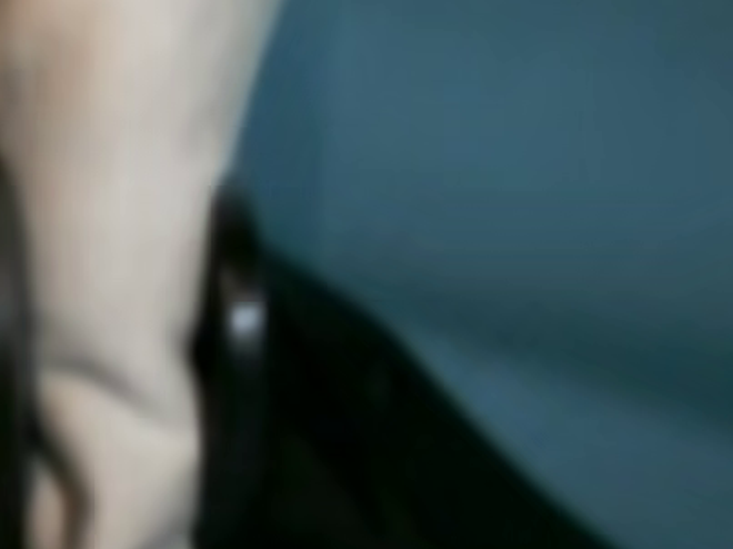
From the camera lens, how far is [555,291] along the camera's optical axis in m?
0.134

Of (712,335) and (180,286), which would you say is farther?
(712,335)

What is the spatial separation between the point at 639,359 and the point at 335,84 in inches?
2.13

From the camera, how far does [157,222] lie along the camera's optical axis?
3.51 inches

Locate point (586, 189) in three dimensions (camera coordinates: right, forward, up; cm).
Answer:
(2.6, 13.5, 1.1)

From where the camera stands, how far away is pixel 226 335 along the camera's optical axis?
90 millimetres

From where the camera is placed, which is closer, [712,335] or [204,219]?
[204,219]

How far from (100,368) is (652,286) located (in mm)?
71

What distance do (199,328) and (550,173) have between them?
6.1cm

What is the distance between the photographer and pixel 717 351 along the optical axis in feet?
0.423

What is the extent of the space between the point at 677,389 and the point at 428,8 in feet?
0.194

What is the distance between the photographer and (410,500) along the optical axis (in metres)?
0.071

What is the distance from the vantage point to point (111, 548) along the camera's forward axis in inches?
3.49

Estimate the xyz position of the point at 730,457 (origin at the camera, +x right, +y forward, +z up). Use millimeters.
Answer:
(39, 127, -20)

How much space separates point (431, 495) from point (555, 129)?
0.076 metres

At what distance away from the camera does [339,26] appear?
0.487 feet

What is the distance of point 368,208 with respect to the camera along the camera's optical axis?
14.3 cm

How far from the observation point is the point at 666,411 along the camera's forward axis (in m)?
0.129

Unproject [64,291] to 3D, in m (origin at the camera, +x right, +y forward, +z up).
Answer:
(-0.027, 0.087, -0.002)

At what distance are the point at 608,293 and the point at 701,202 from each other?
0.048 feet
